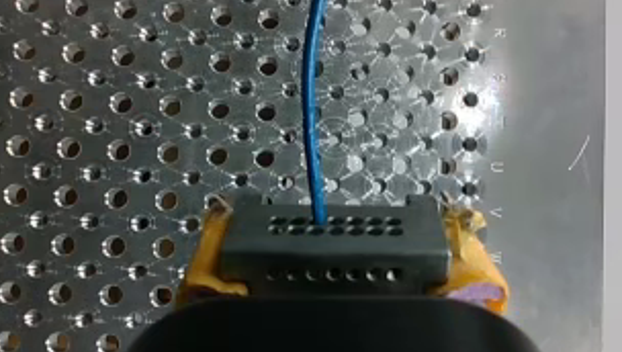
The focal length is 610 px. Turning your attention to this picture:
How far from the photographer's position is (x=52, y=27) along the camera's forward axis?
0.870 ft

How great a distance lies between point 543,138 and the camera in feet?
0.899

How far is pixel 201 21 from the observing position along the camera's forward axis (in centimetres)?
26.8

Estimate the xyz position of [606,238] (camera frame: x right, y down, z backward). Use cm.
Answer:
(13.5, 2.8, -27.5)

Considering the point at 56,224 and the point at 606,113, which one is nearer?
the point at 56,224

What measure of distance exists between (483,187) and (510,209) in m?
0.016

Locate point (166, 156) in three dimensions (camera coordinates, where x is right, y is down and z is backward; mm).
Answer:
(-61, -8, -264)

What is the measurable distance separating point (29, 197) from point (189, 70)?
84mm

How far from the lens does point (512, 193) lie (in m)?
0.271

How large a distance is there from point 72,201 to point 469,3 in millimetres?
193

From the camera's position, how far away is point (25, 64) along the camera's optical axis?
0.261 metres

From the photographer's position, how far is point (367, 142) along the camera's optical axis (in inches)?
10.56

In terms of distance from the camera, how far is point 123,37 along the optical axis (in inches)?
10.43

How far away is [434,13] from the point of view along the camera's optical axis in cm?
27.5

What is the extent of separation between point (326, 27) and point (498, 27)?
0.078 metres
